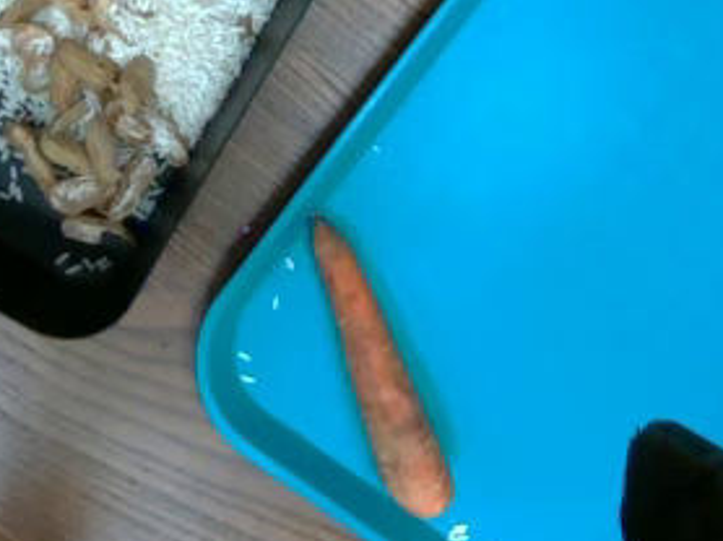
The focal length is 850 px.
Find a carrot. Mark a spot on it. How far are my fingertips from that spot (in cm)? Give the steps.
Where the fingertips would meet: at (268, 454), depth ≈ 9.5 cm
Carrot: at (409, 456), depth ≈ 32.2 cm
Ahead = object depth - fingertip depth = 32.2 - 9.5 = 22.7 cm
Right of the fingertips ≈ 5.2 cm
Down from the fingertips ≈ 8.1 cm
Straight-line distance = sqrt(ahead^2 + right^2 + down^2) = sqrt(22.7^2 + 5.2^2 + 8.1^2) = 24.7 cm
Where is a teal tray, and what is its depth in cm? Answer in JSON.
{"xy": [716, 201], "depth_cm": 34.3}
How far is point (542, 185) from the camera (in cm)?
33.8
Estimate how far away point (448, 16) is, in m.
0.314
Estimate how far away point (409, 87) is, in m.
0.326
